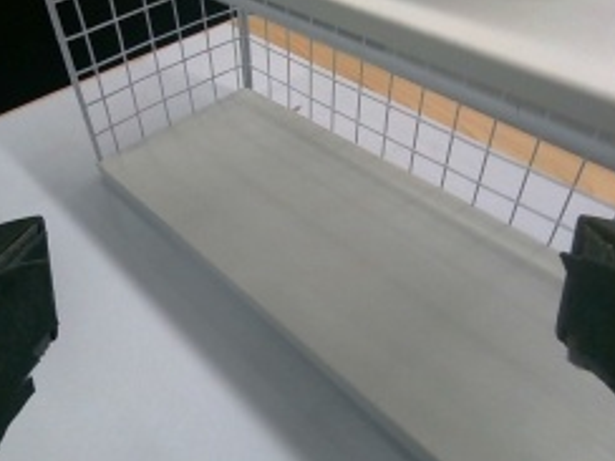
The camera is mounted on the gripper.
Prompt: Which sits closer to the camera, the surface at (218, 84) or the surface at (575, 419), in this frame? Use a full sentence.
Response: Weighing the surface at (218, 84) against the surface at (575, 419) for camera distance, the nearer is the surface at (575, 419).

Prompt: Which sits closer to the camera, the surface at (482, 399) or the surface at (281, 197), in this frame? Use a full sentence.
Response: For the surface at (482, 399) versus the surface at (281, 197), closer to the camera is the surface at (482, 399).

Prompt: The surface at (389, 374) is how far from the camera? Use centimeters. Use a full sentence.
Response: Seen from the camera, the surface at (389, 374) lies at a depth of 28.4 centimetres.

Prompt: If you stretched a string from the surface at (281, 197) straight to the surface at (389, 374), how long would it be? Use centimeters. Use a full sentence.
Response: From the surface at (281, 197) to the surface at (389, 374) it is 14.5 centimetres.

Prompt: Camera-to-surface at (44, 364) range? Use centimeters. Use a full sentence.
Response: The distance between the lens and the surface at (44, 364) is 30.3 centimetres.

